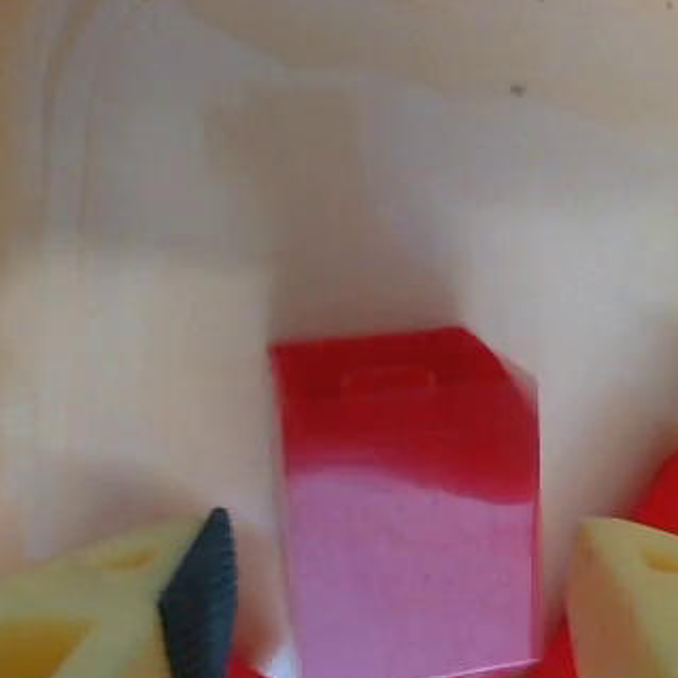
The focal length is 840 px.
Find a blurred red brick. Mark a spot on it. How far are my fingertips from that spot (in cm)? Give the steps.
Where the fingertips would meet: pixel (396, 565), depth: about 9.3 cm
Blurred red brick: pixel (407, 509), depth: about 10.0 cm
Forward = object depth - fingertip depth = 10.0 - 9.3 = 0.7 cm
Right of the fingertips: about 0.1 cm
Down from the fingertips: about -0.4 cm
Distance = sqrt(forward^2 + right^2 + down^2) = sqrt(0.7^2 + 0.1^2 + (-0.4)^2) = 0.8 cm
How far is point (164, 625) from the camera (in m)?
0.07
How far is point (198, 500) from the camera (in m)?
0.13
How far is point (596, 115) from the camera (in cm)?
12.8
